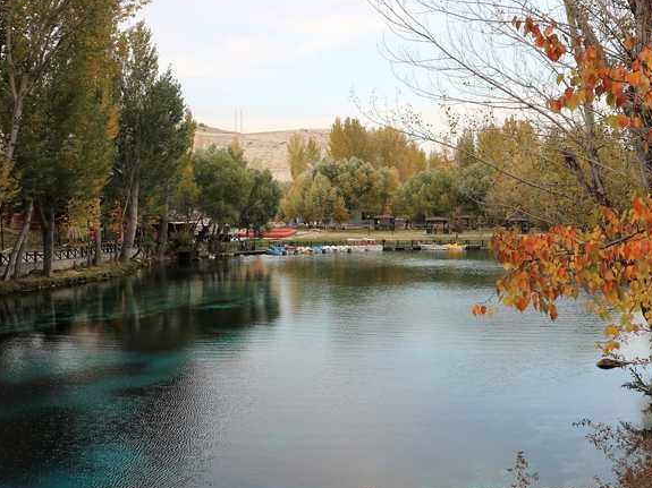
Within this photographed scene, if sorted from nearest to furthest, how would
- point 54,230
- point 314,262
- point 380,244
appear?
point 54,230
point 314,262
point 380,244

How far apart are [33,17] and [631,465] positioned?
2884cm

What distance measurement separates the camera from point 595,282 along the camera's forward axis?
5.10 m

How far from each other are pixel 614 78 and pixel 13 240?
2019 inches

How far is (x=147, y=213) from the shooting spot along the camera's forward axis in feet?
179

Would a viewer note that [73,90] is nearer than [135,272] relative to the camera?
Yes

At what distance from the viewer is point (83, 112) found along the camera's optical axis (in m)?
34.8

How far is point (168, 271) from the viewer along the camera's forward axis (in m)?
51.6

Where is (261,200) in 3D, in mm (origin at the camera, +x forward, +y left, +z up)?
(68864, 5997, 4030)

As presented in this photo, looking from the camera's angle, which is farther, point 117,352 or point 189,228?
point 189,228

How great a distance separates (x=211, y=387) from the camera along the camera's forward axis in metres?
18.2

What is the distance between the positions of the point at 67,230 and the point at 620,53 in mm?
44712

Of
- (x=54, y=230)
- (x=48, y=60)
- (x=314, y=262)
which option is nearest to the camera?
(x=48, y=60)

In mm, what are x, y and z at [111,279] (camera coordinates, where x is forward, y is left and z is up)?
(44536, 12709, -2087)

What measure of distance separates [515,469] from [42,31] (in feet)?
90.1

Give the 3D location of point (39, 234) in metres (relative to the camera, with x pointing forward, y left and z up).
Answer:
(53.89, 20.47, 0.66)

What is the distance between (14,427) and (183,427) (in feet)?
11.0

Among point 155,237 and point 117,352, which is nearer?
point 117,352

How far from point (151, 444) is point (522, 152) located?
28.4 feet

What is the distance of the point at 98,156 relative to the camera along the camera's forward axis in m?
37.9

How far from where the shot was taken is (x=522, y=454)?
13.3 m

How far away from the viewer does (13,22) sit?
31.1 metres

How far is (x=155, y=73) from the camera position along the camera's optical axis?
48325mm
